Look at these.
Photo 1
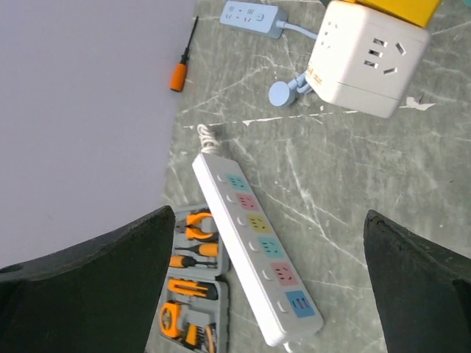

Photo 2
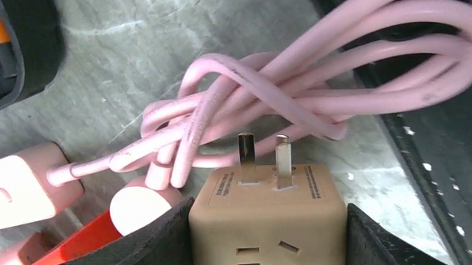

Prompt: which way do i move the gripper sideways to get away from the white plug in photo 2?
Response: Right

